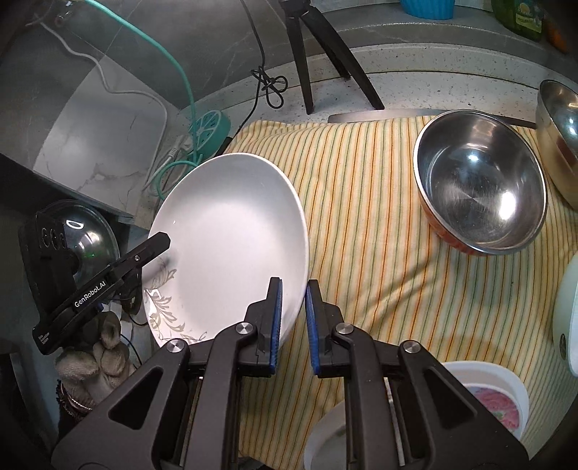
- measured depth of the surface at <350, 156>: 21.6 cm
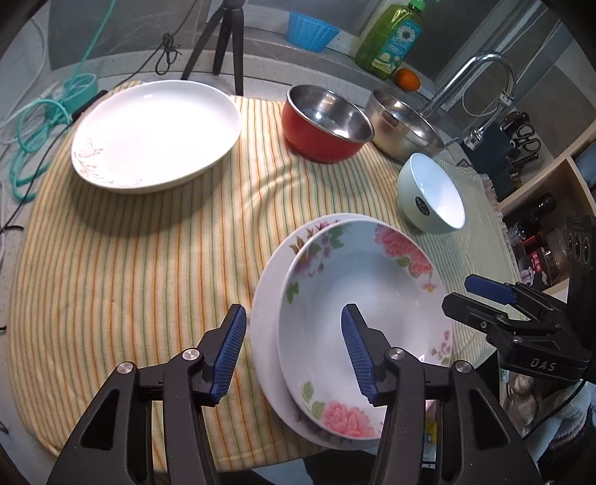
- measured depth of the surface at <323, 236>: 17.0 cm
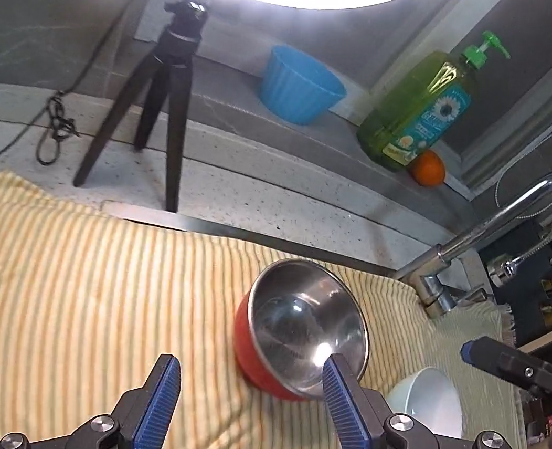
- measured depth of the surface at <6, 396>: 12.8 cm
